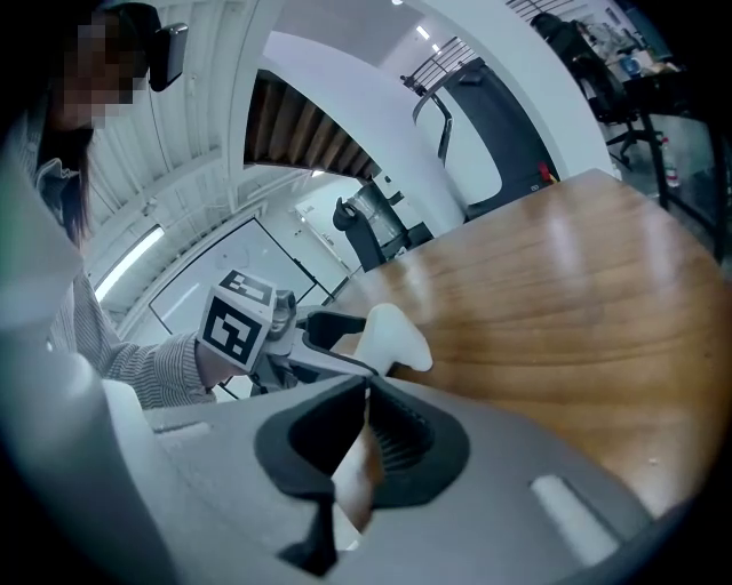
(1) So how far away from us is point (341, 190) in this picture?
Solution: 4.062 m.
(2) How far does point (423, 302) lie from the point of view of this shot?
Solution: 0.309 m.
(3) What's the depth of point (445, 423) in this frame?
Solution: 0.064 m.
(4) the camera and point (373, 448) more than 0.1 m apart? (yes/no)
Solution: Yes.
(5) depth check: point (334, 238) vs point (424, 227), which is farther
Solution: Point (334, 238).
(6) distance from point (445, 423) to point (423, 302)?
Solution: 0.257 m.
